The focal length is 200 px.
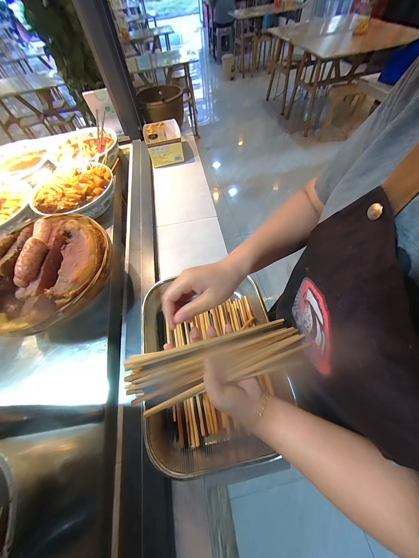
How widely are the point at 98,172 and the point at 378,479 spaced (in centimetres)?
96.8

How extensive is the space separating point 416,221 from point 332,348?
0.132 metres

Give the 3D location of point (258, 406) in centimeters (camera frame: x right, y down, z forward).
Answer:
(7.1, 18.6, 29.2)

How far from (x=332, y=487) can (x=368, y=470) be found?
0.156 ft

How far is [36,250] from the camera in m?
0.445

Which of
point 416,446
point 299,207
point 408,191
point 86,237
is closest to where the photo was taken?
point 416,446

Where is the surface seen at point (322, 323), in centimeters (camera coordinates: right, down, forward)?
(12.5, 5.0, 22.2)

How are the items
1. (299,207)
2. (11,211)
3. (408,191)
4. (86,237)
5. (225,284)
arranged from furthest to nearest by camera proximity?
(11,211) → (86,237) → (299,207) → (225,284) → (408,191)

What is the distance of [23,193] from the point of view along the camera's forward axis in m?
0.749

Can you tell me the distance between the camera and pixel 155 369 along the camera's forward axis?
0.953 feet

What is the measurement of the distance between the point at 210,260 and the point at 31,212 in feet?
2.122

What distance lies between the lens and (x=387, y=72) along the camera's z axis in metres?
1.093

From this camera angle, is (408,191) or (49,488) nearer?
(408,191)

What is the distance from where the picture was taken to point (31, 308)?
0.366m

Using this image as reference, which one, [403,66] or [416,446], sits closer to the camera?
[416,446]

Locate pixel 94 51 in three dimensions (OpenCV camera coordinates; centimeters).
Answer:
(-40.6, -80.2, 70.7)

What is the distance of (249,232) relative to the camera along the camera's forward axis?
1.814 metres

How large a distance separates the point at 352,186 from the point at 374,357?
0.179 meters

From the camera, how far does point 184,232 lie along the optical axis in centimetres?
66.2

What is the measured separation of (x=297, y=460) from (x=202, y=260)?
0.487 metres

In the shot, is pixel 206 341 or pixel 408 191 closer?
pixel 408 191

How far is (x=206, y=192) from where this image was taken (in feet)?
2.469

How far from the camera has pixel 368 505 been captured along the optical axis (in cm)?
21.8
